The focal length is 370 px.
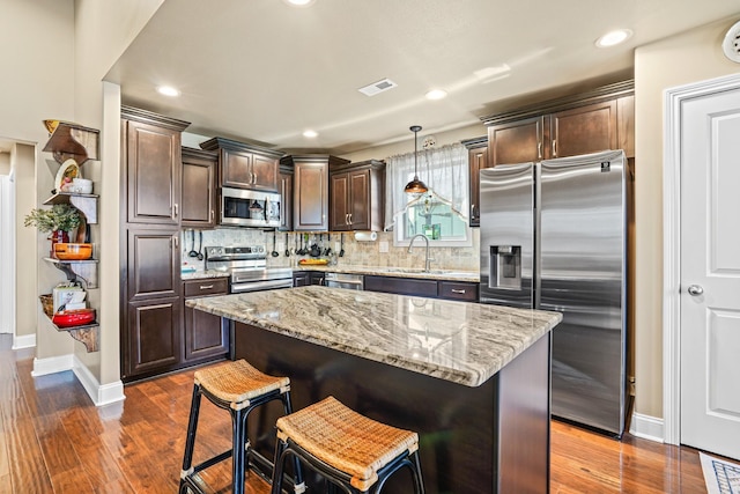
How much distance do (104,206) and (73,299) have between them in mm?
803

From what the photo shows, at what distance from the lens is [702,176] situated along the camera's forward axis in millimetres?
2158

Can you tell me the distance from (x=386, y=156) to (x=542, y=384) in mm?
3679

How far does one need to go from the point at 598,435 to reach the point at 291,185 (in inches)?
158

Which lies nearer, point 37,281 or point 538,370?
point 538,370

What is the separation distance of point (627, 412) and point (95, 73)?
4.74m

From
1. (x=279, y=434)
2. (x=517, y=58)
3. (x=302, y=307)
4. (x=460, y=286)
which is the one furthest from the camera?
(x=460, y=286)

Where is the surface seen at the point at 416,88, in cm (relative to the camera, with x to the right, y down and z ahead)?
(38, -128, 297)

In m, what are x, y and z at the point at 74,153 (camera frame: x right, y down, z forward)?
(-2.52, -0.80, 3.15)

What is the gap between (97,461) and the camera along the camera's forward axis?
2084mm

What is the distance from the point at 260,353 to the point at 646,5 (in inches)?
108

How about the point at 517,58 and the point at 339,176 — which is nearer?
the point at 517,58

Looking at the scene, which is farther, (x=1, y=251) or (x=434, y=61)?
(x=1, y=251)

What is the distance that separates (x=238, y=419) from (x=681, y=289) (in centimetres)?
255

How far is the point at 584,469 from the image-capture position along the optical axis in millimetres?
2008

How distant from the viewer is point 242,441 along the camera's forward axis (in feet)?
4.88

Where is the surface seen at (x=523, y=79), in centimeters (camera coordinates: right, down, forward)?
(116, -127, 279)

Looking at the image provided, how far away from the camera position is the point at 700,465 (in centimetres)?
202

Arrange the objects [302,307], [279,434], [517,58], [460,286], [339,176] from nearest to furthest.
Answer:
[279,434]
[302,307]
[517,58]
[460,286]
[339,176]

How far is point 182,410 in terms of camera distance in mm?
2719

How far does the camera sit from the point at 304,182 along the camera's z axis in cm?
477

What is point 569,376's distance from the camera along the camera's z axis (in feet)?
8.23

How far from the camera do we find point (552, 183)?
260 centimetres
